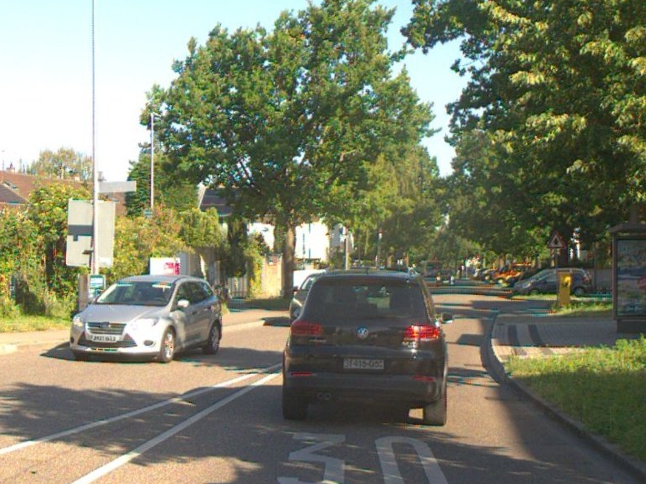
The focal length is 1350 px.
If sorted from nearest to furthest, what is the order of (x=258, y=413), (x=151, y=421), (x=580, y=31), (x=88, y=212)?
(x=151, y=421) → (x=258, y=413) → (x=580, y=31) → (x=88, y=212)

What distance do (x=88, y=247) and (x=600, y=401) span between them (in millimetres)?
21094

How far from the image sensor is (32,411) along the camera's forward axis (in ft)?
48.0

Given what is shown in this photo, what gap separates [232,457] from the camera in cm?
1136

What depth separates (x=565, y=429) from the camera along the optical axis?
14519 mm

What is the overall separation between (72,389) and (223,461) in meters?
6.58

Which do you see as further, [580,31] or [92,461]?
[580,31]

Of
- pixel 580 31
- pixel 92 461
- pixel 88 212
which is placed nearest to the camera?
pixel 92 461

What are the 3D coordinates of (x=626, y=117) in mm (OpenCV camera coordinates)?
(4036, -1591, 18433)

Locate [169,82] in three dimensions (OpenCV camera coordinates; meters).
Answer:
(-7.01, -6.94, 61.27)

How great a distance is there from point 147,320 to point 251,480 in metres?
13.5

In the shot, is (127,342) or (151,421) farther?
(127,342)

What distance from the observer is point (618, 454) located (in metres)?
12.6

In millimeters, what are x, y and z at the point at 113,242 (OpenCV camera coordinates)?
(-5366, 26, 34284)

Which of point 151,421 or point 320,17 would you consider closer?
point 151,421

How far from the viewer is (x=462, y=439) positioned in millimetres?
13357

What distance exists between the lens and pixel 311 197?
58394 mm

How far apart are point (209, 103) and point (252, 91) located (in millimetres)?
2151

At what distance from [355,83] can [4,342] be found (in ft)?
121

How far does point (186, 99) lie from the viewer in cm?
5649

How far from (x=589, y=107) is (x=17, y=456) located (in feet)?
32.6

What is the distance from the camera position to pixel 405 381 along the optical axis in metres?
14.2

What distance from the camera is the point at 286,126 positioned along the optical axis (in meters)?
57.1
